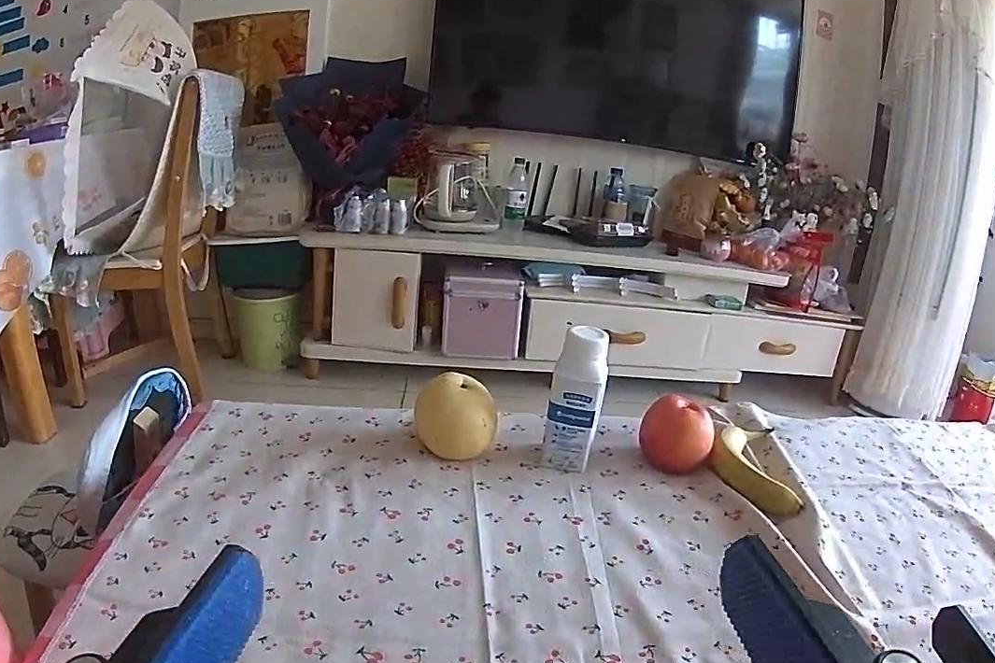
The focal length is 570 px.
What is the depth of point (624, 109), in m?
1.606
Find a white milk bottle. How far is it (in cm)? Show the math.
Position in the image: (575, 397)
Edge pixels: (563, 470), (590, 326)
Size in the image = √((590 - 563)² + (470 - 326)²) = 147 px
Real size ≈ 14.1 cm
Distance = focal length × real size / size in the image = 570 × 14.1 / 147 = 54.7 cm
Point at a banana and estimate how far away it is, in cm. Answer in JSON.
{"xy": [757, 473], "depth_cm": 50.8}
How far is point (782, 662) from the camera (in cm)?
8.0
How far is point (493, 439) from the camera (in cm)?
59.1
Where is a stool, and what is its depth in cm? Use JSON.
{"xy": [50, 524], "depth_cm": 61.9}
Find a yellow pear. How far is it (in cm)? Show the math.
Position in the image: (455, 415)
Edge pixels: (455, 372), (455, 461)
Size in the image = 461 - 372 = 89 px
Real size ≈ 8.4 cm
Distance = focal length × real size / size in the image = 570 × 8.4 / 89 = 53.8 cm
